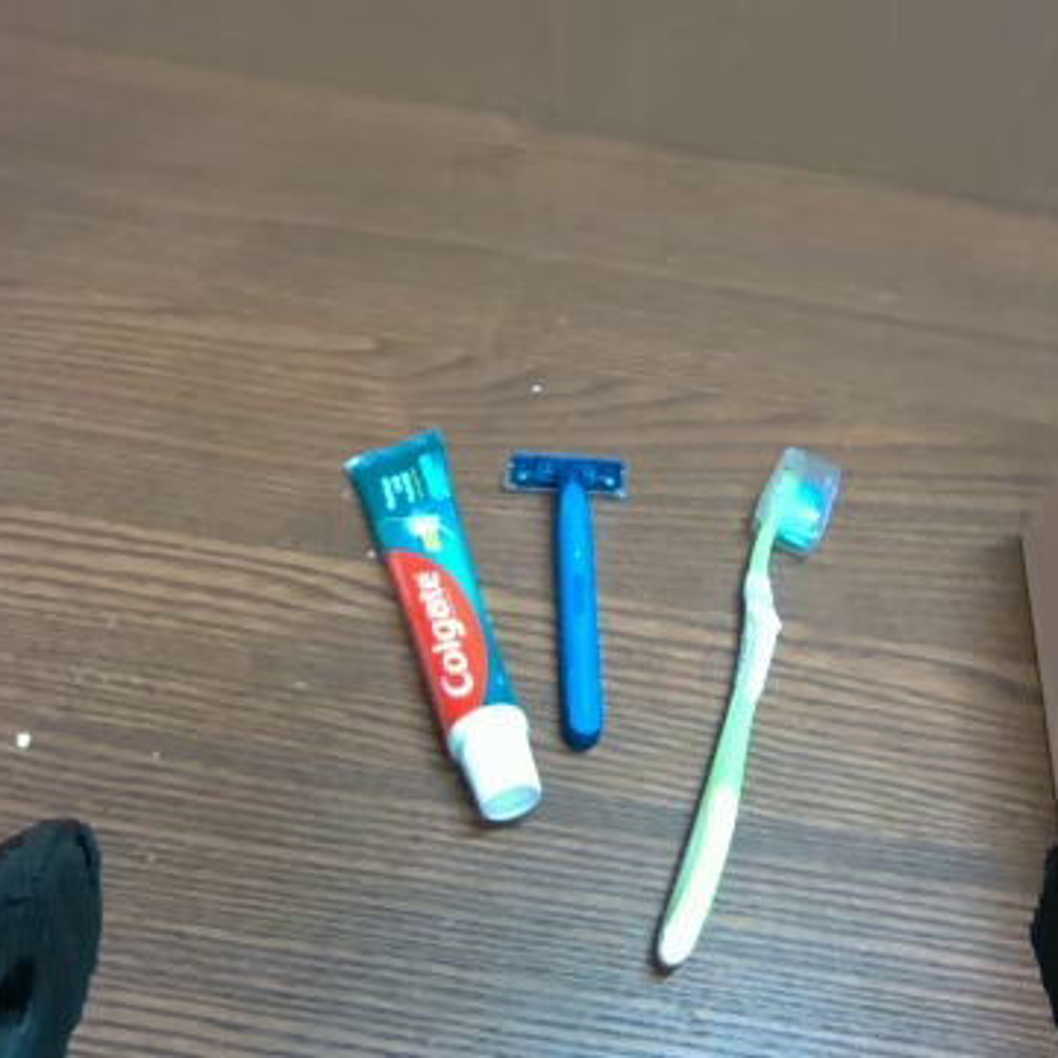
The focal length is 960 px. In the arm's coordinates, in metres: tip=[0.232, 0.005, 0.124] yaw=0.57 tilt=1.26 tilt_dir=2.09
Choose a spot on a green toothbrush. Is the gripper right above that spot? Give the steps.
Green toothbrush: pixel (745, 706)
Spot straight below the gripper: below the picture
Gap right in the picture ≈ 0.070 m
Gap up in the picture ≈ 0.121 m
Picture right, in the arm's axes = (cos(yaw), sin(yaw)) = (cos(0.57), sin(0.57)) = (0.842, 0.540)
Picture up, in the arm's axes = (-sin(yaw), cos(yaw)) = (-0.540, 0.842)
Move = gap right × picture right + gap up × picture up = 0.070 × (0.842, 0.540) + 0.121 × (-0.540, 0.842) = (-0.006, 0.140) m
Goal = tip + move = (0.232, 0.005) + (-0.006, 0.140) = (0.226, 0.145) m
Distance to move = √((-0.006)² + 0.140²) = 0.140 m
Lined up (within 0.02 m)? 0.140 ≥ 0.02, so no
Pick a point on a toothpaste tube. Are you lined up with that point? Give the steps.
Toothpaste tube: pixel (442, 624)
Spot straight below the gripper: below the picture
Gap right in the picture ≈ -0.019 m
Gap up in the picture ≈ 0.128 m
Picture right, in the arm's axes = (cos(yaw), sin(yaw)) = (cos(0.57), sin(0.57)) = (0.842, 0.540)
Picture up, in the arm's axes = (-sin(yaw), cos(yaw)) = (-0.540, 0.842)
Move = gap right × picture right + gap up × picture up = -0.019 × (0.842, 0.540) + 0.128 × (-0.540, 0.842) = (-0.085, 0.098) m
Goal = tip + move = (0.232, 0.005) + (-0.085, 0.098) = (0.147, 0.103) m
Distance to move = √((-0.085)² + 0.098²) = 0.130 m
Lined up (within 0.02 m)? 0.130 ≥ 0.02, so no
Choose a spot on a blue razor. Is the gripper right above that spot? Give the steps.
Blue razor: pixel (574, 589)
Spot straight below the gripper: below the picture
Gap right in the picture ≈ 0.019 m
Gap up in the picture ≈ 0.154 m
Picture right, in the arm's axes = (cos(yaw), sin(yaw)) = (cos(0.57), sin(0.57)) = (0.842, 0.540)
Picture up, in the arm's axes = (-sin(yaw), cos(yaw)) = (-0.540, 0.842)
Move = gap right × picture right + gap up × picture up = 0.019 × (0.842, 0.540) + 0.154 × (-0.540, 0.842) = (-0.067, 0.140) m
Goal = tip + move = (0.232, 0.005) + (-0.067, 0.140) = (0.165, 0.145) m
Distance to move = √((-0.067)² + 0.140²) = 0.155 m
Lined up (within 0.02 m)? 0.155 ≥ 0.02, so no
